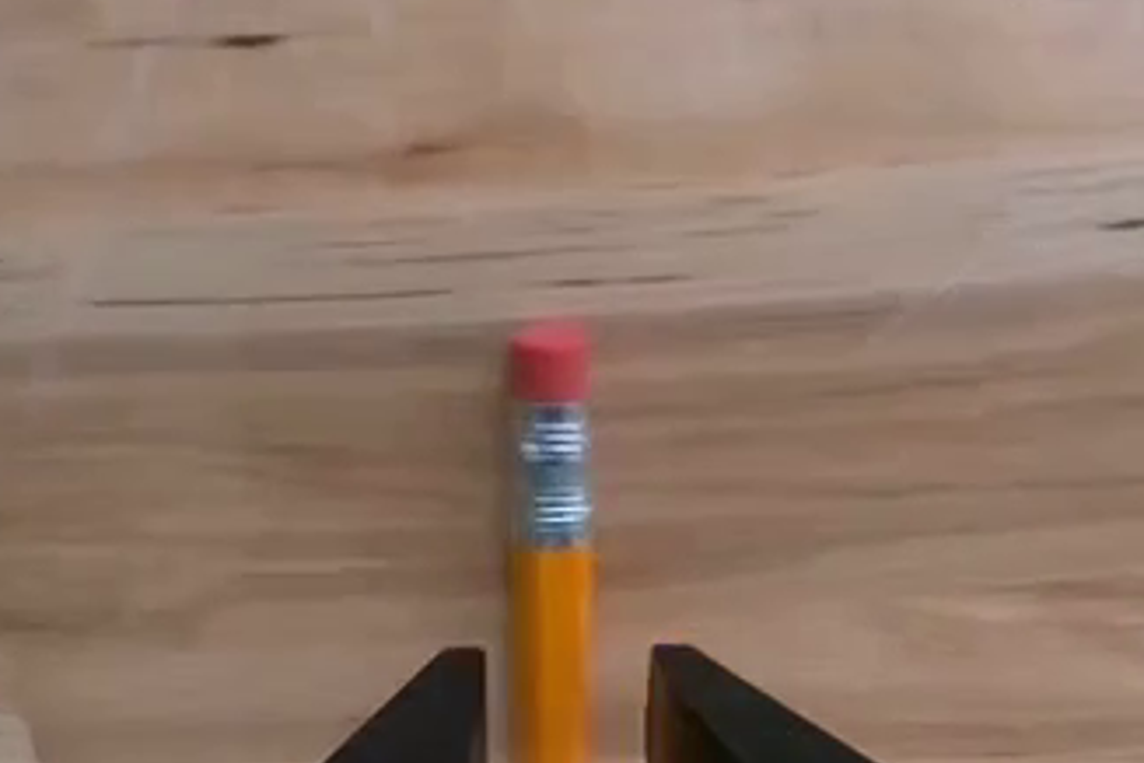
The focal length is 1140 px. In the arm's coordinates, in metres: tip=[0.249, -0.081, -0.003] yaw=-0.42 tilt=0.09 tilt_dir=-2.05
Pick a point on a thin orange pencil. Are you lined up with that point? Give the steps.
Thin orange pencil: pixel (551, 624)
Where the gripper would land: (578, 655)
Error right in the image ≈ -0.003 m
Error up in the image ≈ 0.004 m
Image right, in the arm's axes = (cos(yaw), sin(yaw)) = (cos(-0.42), sin(-0.42)) = (0.913, -0.408)
Image up, in the arm's axes = (-sin(yaw), cos(yaw)) = (0.408, 0.913)
Move = error right × image right + error up × image up = -0.003 × (0.913, -0.408) + 0.004 × (0.408, 0.913) = (-0.001, 0.005) m
Goal = tip + move = (0.249, -0.081) + (-0.001, 0.005) = (0.248, -0.076) m
Distance to move = √((-0.001)² + 0.005²) = 0.005 m
Lined up (within 0.02 m)? 0.005 < 0.02, so yes
